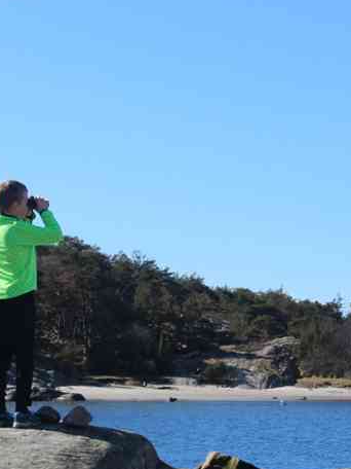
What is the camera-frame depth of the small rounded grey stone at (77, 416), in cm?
1075.8
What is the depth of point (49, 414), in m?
10.719
